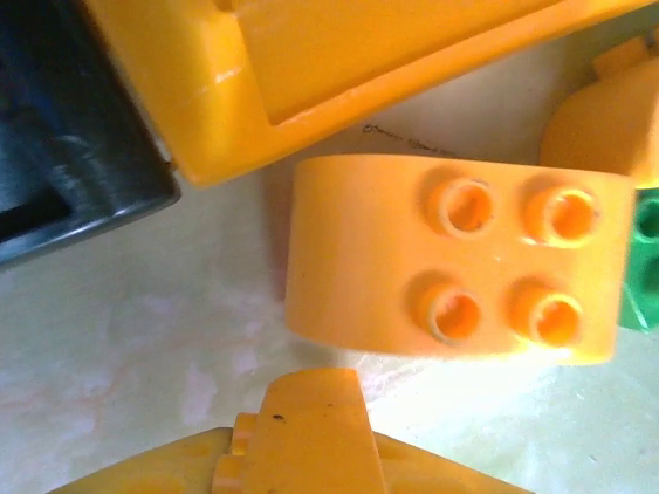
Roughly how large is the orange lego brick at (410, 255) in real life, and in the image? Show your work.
True span ~ 5.6 cm
Opposite edges: (291, 246), (621, 272)
Span in pixels = sqrt((621 - 291)**2 + (272 - 246)**2) = 331 px
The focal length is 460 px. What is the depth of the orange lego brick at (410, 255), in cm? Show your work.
Distance = focal length * true span / span in pixels = 460 * 5.6 / 331 = 7.8 cm
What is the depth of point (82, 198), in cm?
6.6
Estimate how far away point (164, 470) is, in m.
0.072
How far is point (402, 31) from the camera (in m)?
0.066
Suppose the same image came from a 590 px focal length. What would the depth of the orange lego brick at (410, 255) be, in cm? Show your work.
Distance = focal length * true span / span in pixels = 590 * 5.6 / 331 = 10.0 cm
